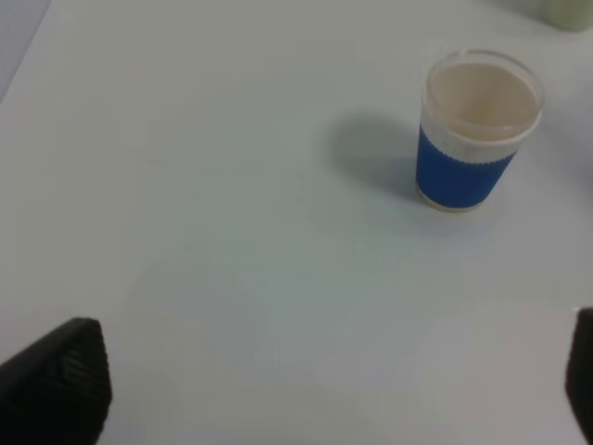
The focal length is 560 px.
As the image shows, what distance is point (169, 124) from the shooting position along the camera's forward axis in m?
0.447

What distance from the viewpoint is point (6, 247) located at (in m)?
0.373

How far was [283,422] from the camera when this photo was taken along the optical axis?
306mm

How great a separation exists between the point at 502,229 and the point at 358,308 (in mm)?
121

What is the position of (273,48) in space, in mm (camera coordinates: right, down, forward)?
(-25, -157, 500)

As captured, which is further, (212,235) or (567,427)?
(212,235)

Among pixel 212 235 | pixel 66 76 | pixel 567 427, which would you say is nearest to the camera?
pixel 567 427

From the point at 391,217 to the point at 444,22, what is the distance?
0.750ft

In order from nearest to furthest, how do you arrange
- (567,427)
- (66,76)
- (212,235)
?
1. (567,427)
2. (212,235)
3. (66,76)

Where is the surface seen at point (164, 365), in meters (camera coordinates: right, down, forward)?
(-0.079, 0.080, 0.324)

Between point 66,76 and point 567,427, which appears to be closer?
point 567,427

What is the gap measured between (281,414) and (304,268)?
9.7 centimetres

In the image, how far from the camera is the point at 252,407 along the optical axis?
1.018 feet

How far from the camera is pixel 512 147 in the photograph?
33.1cm

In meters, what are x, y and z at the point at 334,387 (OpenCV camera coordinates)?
(0.019, 0.091, 0.318)

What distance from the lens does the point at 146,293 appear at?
0.354 meters

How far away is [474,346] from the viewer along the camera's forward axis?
0.337 meters

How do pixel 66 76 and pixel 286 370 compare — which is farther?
pixel 66 76

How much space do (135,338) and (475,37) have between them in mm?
387

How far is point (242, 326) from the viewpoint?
0.341m

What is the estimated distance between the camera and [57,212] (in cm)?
39.2

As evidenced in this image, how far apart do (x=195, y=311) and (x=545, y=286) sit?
0.729 ft

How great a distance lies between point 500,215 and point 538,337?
9.4 centimetres
